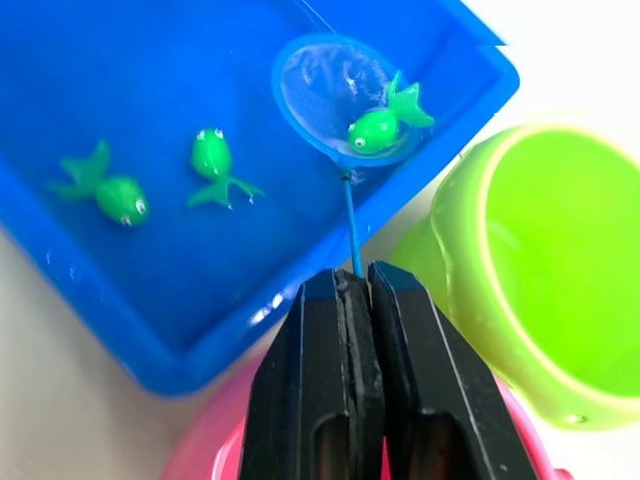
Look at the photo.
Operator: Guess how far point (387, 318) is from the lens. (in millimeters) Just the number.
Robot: 71
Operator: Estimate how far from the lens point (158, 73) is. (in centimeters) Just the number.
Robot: 20.7
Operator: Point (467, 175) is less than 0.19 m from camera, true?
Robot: Yes.
